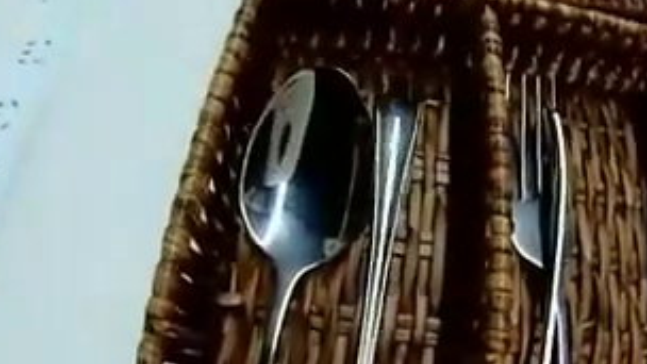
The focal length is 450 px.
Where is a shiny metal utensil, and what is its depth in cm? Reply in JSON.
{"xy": [303, 173], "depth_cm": 14.6}
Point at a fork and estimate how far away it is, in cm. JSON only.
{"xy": [539, 137], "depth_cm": 15.8}
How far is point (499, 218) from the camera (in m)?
0.112
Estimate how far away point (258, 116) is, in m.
0.157
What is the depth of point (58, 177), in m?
0.177
